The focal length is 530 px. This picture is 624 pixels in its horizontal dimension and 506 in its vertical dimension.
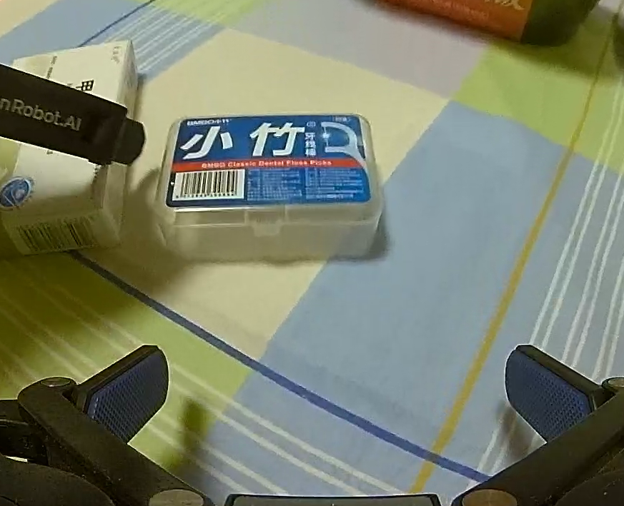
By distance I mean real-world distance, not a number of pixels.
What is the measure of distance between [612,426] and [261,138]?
16.6 cm

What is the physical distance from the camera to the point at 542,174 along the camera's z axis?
23.9cm

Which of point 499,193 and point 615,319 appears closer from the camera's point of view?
point 615,319

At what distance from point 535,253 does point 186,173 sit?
0.478ft

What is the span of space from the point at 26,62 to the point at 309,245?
191 mm

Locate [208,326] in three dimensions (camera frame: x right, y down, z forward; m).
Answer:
(-0.038, 0.027, 0.193)

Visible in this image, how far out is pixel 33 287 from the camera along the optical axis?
7.90 inches

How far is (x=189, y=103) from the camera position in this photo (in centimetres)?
26.6

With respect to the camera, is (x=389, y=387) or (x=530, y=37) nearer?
(x=389, y=387)

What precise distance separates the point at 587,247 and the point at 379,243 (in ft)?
0.310

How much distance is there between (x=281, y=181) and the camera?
7.63 inches

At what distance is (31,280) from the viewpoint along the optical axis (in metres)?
0.203

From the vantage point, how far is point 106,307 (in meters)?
0.197

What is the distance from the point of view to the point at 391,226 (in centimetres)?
22.1

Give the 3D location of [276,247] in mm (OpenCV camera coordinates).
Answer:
(-13, -2, 204)

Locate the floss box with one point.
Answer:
[273, 170]

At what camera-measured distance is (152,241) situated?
21.6 cm

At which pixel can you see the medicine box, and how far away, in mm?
(62, 199), 195 mm

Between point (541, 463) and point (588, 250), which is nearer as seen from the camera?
point (541, 463)
